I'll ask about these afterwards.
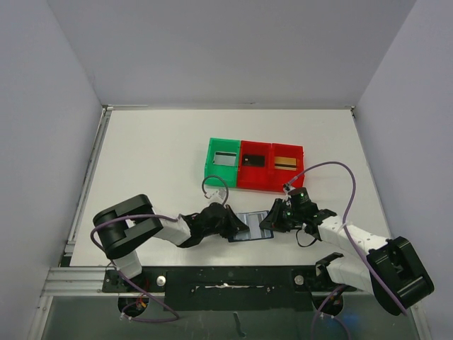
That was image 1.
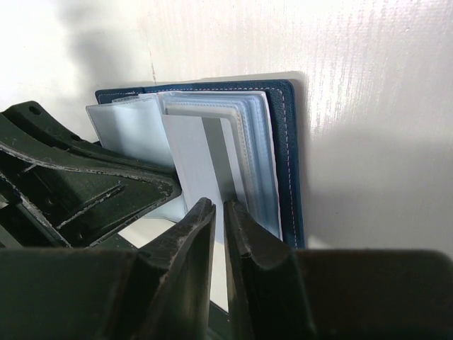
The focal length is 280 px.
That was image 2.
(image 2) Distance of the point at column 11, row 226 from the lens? Around 16.3 centimetres
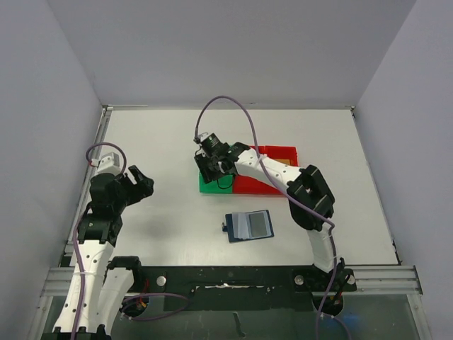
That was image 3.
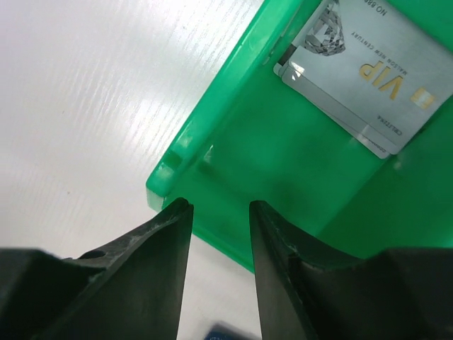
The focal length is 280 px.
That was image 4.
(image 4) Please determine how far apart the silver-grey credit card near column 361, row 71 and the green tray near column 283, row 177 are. Around 7.6 centimetres
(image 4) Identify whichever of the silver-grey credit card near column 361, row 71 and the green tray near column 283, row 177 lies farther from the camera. The green tray
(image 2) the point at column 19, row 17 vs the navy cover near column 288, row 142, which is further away The point at column 19, row 17
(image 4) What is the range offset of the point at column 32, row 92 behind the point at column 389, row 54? Around 3.5 centimetres
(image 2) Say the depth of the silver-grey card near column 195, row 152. Around 15.2 centimetres
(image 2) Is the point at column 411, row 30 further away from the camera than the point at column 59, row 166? No
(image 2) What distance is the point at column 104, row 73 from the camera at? Around 19.5 centimetres
